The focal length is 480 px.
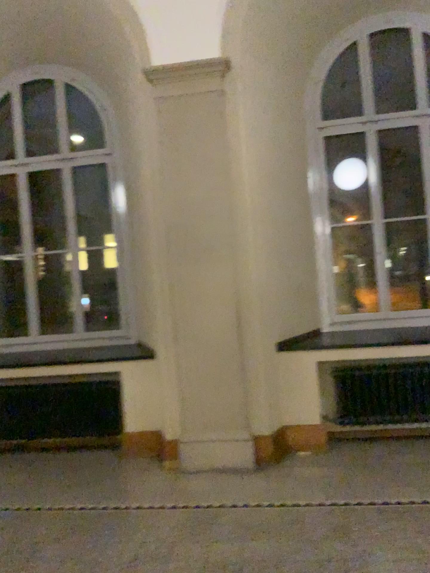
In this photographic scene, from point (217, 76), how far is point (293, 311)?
2224mm

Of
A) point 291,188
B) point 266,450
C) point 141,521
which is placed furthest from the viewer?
point 291,188

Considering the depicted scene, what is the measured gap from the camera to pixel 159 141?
3.96m

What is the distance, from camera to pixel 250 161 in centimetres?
412

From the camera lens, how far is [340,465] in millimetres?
3740

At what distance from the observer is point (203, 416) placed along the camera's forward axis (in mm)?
3895

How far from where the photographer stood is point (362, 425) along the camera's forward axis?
4254 mm

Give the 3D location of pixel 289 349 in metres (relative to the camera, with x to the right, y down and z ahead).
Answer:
(0.67, 0.61, 4.27)

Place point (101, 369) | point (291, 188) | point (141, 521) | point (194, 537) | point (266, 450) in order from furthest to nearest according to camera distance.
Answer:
point (291, 188) → point (101, 369) → point (266, 450) → point (141, 521) → point (194, 537)

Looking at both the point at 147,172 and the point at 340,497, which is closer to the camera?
the point at 340,497

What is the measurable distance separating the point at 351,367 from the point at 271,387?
0.87m

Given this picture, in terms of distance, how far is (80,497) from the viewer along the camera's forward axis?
11.4 ft

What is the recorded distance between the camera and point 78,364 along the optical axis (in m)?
4.48

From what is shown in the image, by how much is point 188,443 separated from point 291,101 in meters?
3.48

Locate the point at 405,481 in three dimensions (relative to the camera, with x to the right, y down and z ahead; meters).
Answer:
(1.33, 1.40, 3.35)

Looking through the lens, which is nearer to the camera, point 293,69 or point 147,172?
point 147,172

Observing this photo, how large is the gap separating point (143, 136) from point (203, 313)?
5.16ft

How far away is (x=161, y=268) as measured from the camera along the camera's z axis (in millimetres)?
4039

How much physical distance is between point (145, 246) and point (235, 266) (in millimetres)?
803

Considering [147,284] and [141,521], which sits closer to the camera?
[141,521]

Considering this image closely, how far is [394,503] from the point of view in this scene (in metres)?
3.05

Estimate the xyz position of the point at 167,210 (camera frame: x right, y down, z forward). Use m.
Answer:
(-0.38, -0.58, 3.97)

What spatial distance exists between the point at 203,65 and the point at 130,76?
75 centimetres
